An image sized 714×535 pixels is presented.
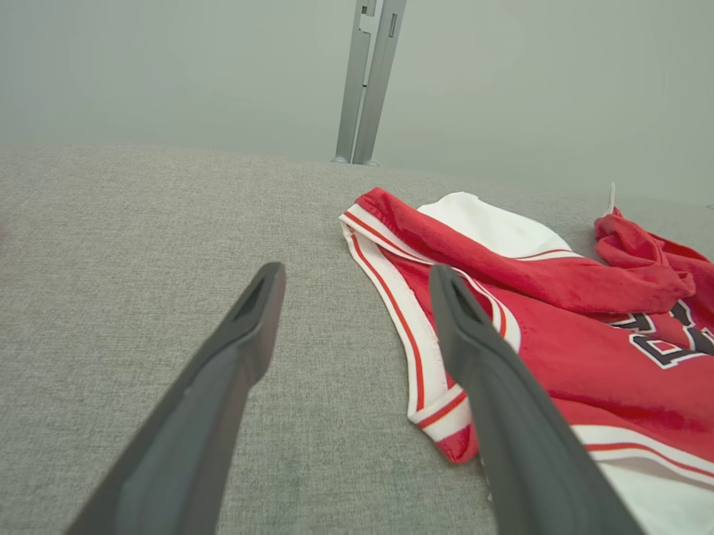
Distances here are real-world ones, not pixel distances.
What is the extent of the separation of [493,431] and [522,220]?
0.902 feet

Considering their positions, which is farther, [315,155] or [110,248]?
[315,155]

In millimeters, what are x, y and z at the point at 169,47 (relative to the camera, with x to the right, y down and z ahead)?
(-308, -363, 562)

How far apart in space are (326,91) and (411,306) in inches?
21.39

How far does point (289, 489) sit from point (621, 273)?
24.2 centimetres

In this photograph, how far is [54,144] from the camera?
35.1 centimetres

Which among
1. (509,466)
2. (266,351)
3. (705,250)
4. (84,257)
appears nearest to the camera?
(509,466)

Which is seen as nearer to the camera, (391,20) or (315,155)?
(391,20)

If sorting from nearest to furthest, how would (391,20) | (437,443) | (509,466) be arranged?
(509,466), (437,443), (391,20)

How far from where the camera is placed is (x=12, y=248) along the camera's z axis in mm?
222

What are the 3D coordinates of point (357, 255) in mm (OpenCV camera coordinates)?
(0, -10, 269)

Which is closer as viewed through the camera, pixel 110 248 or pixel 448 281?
pixel 448 281

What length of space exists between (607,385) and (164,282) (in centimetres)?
26.1

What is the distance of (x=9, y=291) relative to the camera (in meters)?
0.197

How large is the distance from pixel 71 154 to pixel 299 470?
1.201 ft

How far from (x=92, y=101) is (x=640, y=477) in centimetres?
82.9

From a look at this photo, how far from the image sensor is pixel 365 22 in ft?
1.916

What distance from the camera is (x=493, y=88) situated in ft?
2.228

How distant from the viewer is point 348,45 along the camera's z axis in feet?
1.975

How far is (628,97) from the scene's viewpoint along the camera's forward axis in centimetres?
72.4

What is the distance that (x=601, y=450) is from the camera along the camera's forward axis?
173 mm

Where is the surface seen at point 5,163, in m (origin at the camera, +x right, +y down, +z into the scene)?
(-0.325, -0.096, 0.308)

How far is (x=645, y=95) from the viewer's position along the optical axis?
0.725m
